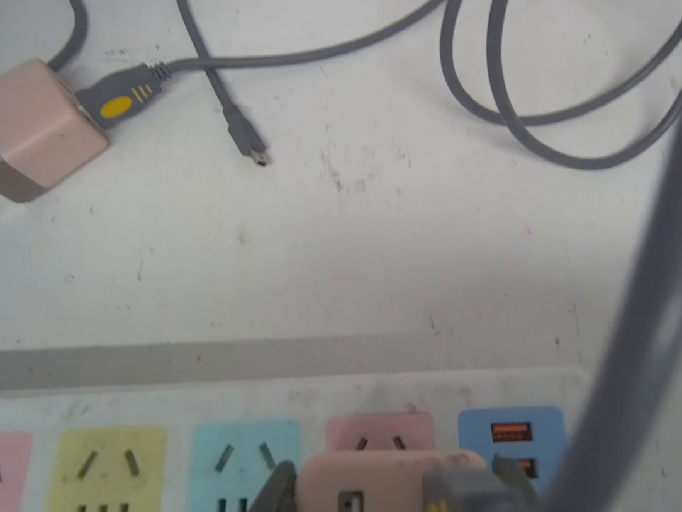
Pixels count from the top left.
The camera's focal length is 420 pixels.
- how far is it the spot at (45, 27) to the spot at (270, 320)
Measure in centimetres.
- I'd say 20.2 cm.
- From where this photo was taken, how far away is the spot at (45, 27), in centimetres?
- The spot at (45, 27) sits about 23.7 cm away.
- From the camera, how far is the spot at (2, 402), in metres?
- 0.154 m.
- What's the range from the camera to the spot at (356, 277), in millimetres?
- Somewhere near 183 mm.
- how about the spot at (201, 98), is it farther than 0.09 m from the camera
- yep
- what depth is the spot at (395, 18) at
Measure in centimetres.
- Depth: 22.5 cm.
